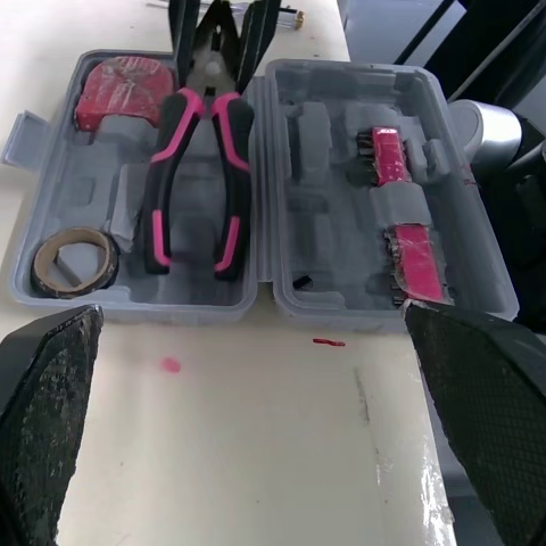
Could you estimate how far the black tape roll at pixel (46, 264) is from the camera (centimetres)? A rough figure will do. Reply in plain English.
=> The distance from the camera to the black tape roll at pixel (46, 264) is 23 cm.
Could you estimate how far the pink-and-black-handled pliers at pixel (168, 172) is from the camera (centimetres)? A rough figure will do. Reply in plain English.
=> The distance from the camera to the pink-and-black-handled pliers at pixel (168, 172) is 23 cm.
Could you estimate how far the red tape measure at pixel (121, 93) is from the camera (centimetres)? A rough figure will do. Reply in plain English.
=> The distance from the camera to the red tape measure at pixel (121, 93) is 28 cm.
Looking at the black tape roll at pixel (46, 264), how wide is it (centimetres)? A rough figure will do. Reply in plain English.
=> To fit around the black tape roll at pixel (46, 264), the fingers should spread 4 cm.
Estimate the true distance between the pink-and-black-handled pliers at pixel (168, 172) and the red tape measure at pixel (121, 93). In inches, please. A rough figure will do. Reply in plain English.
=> Measured point to point, the pink-and-black-handled pliers at pixel (168, 172) and the red tape measure at pixel (121, 93) are 4 in apart.
